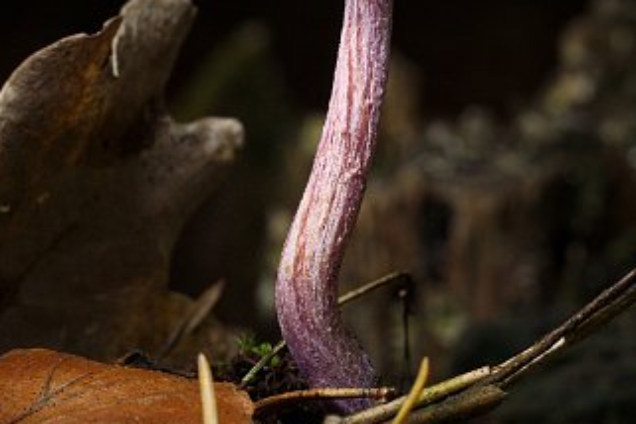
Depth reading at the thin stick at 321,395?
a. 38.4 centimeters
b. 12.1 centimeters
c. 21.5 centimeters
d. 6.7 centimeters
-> c.
